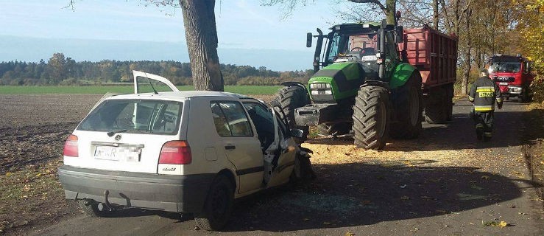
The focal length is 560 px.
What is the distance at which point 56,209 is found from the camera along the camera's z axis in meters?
7.12

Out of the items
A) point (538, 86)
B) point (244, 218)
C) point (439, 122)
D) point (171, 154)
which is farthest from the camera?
point (538, 86)

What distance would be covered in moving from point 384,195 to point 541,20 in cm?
1767

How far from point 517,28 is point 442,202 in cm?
3093

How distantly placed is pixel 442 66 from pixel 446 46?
819 millimetres

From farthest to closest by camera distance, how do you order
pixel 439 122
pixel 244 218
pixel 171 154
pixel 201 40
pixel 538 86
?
1. pixel 538 86
2. pixel 439 122
3. pixel 201 40
4. pixel 244 218
5. pixel 171 154

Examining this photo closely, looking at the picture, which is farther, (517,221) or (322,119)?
(322,119)

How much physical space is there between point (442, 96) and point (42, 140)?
11981 mm

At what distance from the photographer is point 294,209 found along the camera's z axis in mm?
7043

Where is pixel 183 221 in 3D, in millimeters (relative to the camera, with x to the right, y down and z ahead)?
(-1020, 1195, 6457)

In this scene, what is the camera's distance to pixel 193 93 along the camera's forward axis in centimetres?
645

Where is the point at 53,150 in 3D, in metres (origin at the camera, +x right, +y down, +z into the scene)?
(-4.97, 0.74, 12.70)

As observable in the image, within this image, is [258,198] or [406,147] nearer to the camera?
[258,198]

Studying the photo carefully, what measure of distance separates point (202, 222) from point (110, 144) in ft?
4.16

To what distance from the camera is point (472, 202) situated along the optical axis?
7492 mm

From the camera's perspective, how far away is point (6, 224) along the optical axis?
633 cm

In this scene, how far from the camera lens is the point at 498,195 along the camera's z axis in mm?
7875

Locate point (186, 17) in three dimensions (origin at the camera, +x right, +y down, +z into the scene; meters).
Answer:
(-1.78, -2.09, 11.64)

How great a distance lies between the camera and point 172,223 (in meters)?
6.39

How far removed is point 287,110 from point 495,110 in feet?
50.2

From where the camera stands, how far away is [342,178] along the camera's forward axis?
29.9 ft

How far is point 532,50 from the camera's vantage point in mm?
22469

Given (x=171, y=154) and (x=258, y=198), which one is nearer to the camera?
(x=171, y=154)
